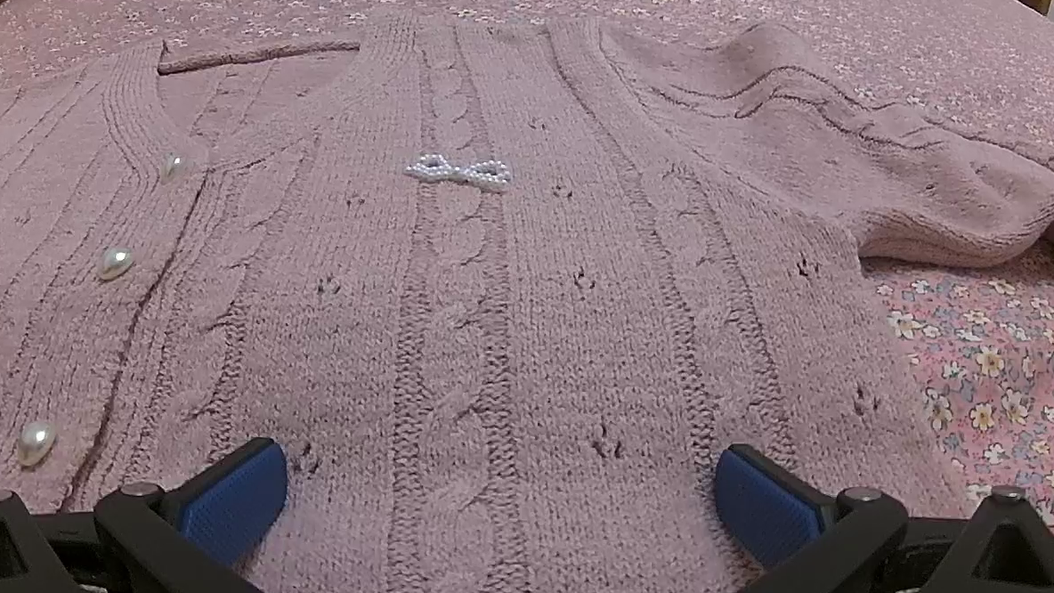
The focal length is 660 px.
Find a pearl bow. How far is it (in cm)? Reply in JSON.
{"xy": [460, 172], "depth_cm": 22.3}
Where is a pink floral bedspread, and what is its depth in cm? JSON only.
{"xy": [1037, 434], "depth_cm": 14.5}
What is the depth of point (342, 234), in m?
0.197
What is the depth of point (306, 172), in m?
0.230
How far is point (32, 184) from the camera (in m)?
0.230
